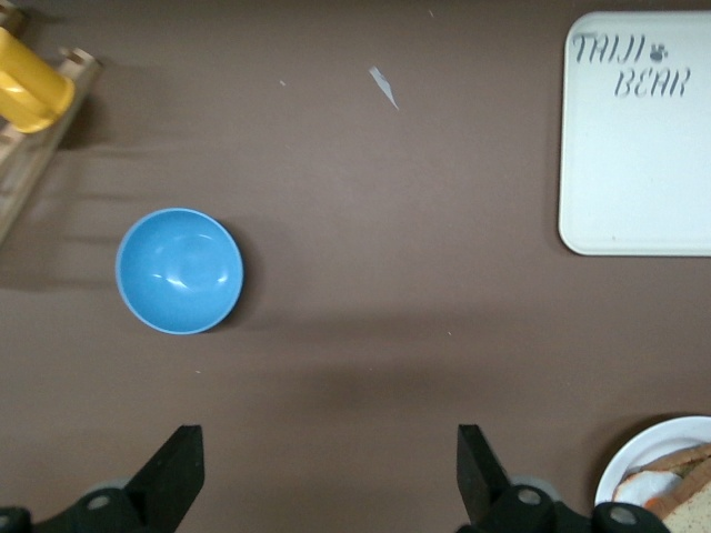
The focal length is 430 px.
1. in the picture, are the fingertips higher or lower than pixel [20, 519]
The fingertips are higher in the picture.
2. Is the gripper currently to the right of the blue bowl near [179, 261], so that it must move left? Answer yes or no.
yes
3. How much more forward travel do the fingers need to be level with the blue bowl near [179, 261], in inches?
Roughly 13.1 in ahead of the tips.
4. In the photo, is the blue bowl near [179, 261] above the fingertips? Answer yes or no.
Yes.
